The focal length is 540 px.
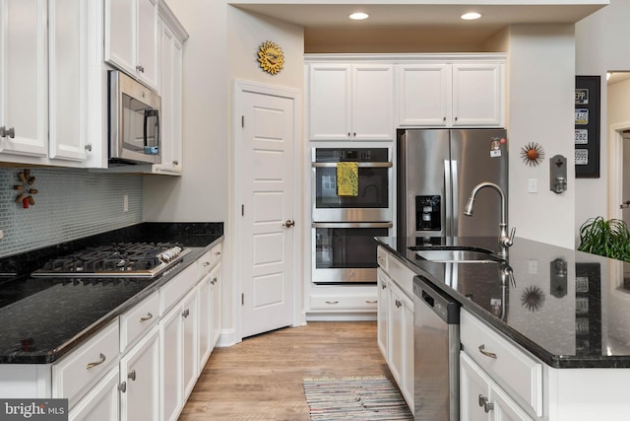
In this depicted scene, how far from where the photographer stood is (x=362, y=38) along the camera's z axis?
5312 mm

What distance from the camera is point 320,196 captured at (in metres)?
4.73

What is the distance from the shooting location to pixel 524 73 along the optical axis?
15.3 feet

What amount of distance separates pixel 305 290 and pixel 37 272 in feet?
9.37

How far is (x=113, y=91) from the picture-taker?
229cm

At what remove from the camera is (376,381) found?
3387 mm

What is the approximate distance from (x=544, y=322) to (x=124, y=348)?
1.26 m

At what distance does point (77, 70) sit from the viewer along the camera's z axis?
83.4 inches

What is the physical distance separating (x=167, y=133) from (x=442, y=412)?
2.55 meters

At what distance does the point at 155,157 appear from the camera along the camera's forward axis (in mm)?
2965

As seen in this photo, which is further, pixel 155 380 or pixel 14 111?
pixel 155 380

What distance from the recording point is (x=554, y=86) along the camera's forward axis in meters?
4.70

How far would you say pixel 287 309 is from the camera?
466 centimetres

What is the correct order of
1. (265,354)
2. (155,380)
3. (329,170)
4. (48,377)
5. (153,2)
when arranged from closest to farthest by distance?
(48,377) → (155,380) → (153,2) → (265,354) → (329,170)

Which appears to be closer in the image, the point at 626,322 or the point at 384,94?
the point at 626,322

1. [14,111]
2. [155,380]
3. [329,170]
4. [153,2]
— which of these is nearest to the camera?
[14,111]

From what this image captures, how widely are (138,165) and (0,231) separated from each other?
3.00 feet

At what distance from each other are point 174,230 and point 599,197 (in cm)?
407

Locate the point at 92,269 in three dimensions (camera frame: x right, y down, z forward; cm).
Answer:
(-93, 25, 224)

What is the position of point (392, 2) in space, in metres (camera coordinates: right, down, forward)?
(0.60, -1.62, 4.18)

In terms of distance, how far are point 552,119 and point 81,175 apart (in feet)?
12.6

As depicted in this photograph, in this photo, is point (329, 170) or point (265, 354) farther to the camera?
point (329, 170)

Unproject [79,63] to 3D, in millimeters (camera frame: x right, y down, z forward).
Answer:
(-939, -584, 2137)
